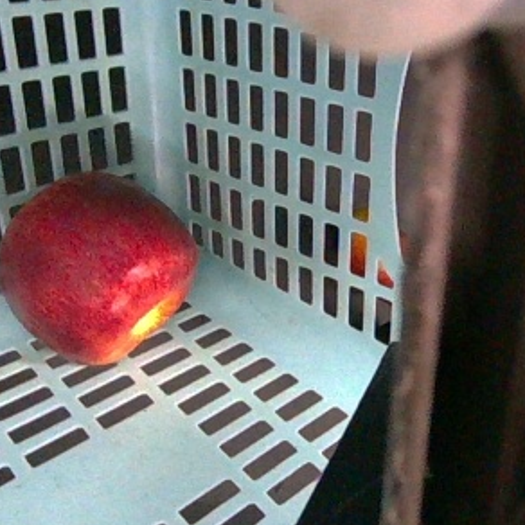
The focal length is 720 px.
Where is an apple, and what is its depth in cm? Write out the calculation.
Pixel: (94, 268)
Edges: (30, 201), (158, 328)
Size in pixels = √((158 - 30)² + (328 - 201)²) = 180 px
Real size ≈ 7.0 cm
Depth = focal length · real size / size in pixels = 720 · 7.0 / 180 = 28.0 cm
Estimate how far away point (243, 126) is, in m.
0.312
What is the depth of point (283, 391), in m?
0.304
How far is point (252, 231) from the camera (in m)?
0.333
